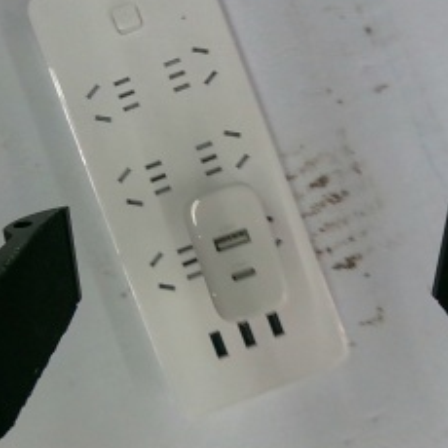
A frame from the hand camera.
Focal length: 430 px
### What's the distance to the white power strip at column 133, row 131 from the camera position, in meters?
0.198 meters

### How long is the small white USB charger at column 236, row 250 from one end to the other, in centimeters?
6.1 centimeters

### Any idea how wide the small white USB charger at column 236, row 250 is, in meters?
0.036 meters

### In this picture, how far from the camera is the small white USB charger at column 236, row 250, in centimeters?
19.7 centimeters

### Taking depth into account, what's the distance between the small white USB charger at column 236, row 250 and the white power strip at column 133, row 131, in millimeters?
73 millimeters

